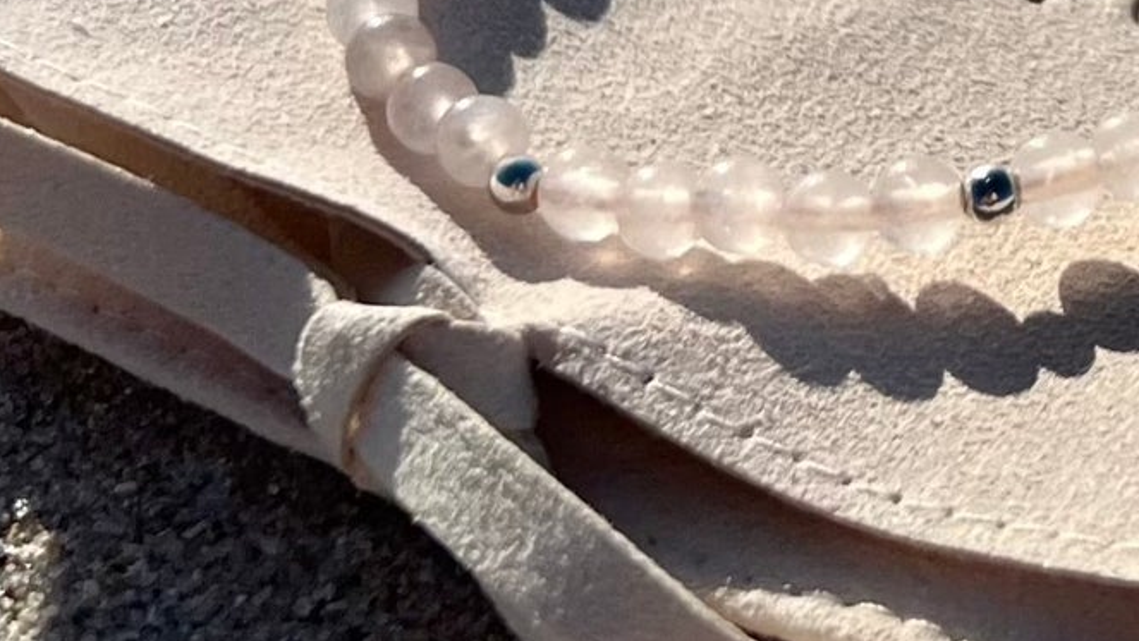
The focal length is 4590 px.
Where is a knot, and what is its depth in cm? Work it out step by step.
Pixel: (423, 342)
Edge pixels: (294, 377), (526, 366)
Size in pixels = √((526 − 294)² + (377 − 366)²) = 232 px
Actual size ≈ 1.2 cm
Distance = focal length × actual size ÷ size in pixels = 4590 × 1.2 ÷ 232 = 23.7 cm
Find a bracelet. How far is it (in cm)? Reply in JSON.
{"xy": [911, 186], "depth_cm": 24.7}
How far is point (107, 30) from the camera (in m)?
0.254
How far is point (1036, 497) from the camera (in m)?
0.233
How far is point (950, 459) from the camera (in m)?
0.236
